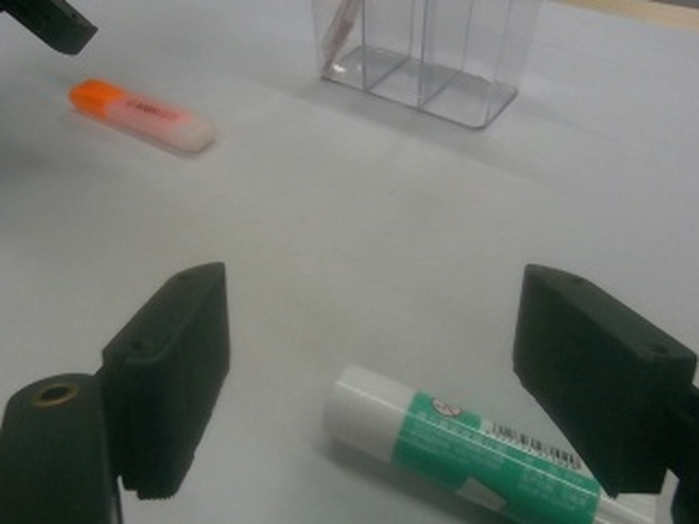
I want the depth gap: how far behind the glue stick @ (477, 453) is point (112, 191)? around 12.3 cm
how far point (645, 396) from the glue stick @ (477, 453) around 8.1 cm
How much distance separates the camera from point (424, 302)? around 20.9 cm
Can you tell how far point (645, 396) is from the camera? around 6.9 cm
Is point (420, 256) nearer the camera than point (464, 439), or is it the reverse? point (464, 439)
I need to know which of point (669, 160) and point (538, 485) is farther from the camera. point (669, 160)
